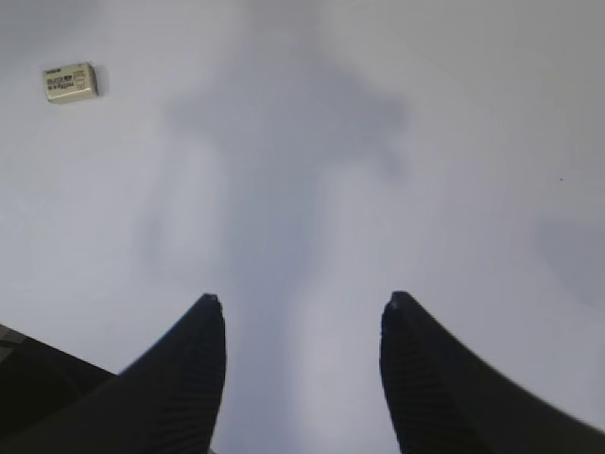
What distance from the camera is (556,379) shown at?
33.0 cm

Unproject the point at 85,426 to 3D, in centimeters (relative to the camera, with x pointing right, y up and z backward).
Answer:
(-3.1, -3.0, -6.6)

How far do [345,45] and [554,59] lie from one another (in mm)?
150

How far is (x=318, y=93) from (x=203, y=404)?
0.892 feet

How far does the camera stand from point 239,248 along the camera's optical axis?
33.5 centimetres

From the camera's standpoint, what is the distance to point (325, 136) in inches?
13.23

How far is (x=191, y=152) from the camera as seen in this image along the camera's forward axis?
33.7 cm

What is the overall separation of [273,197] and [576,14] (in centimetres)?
25.5

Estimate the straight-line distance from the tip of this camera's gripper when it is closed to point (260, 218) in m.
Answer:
0.22

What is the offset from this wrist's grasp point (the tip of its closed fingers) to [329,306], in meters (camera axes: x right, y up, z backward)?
(0.019, -0.045, -0.212)

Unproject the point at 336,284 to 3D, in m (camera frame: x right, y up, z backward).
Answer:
(0.023, -0.054, -0.333)

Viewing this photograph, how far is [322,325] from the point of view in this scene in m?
0.33

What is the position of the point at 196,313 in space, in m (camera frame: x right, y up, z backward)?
(-0.024, -0.023, -0.104)

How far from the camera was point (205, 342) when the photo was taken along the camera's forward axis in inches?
3.83

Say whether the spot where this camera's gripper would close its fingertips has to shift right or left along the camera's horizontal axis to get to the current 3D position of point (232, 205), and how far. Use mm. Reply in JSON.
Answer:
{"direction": "left", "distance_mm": 51}

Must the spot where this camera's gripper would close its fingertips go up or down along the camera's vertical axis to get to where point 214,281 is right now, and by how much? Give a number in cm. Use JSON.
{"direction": "down", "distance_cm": 2.6}

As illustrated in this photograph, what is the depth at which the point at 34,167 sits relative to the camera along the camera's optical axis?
338 millimetres

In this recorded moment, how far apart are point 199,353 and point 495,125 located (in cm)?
30.3

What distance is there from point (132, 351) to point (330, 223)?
16.9cm

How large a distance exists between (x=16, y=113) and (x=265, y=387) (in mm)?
267

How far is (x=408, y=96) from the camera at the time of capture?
0.34 metres

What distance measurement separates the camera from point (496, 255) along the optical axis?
0.33m
